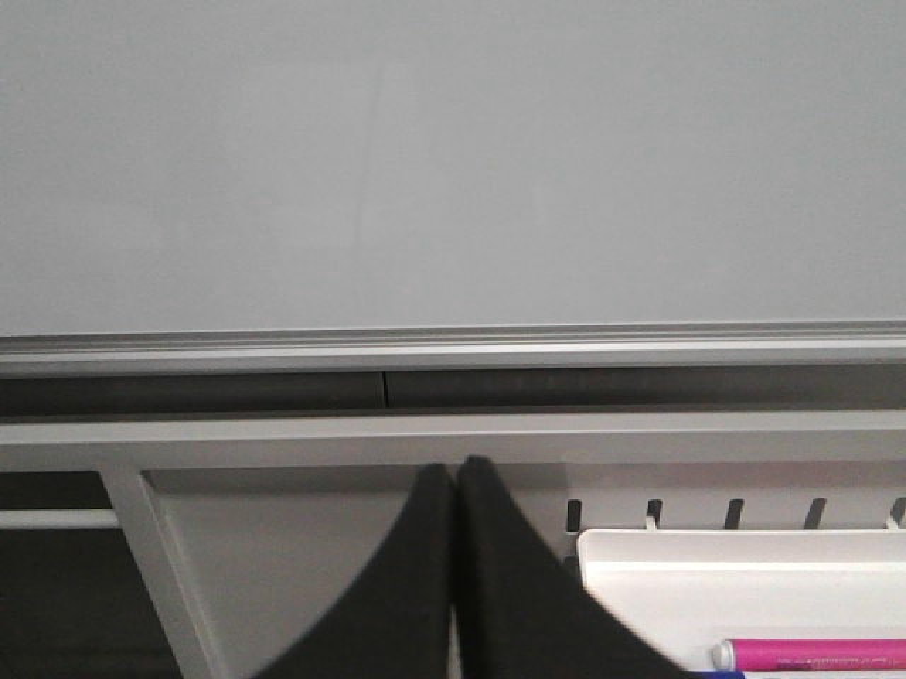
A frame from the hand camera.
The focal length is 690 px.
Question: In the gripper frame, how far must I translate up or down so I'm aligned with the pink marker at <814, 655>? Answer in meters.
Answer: 0.173 meters down

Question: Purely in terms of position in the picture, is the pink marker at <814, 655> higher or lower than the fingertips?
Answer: lower

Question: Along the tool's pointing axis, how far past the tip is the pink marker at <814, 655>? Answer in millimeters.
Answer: 136 millimeters

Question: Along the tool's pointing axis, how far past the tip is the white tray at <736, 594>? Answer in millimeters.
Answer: 170 millimeters

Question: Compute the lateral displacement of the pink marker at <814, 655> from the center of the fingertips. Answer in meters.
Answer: 0.158 meters to the right

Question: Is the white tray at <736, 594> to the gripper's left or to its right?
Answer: right

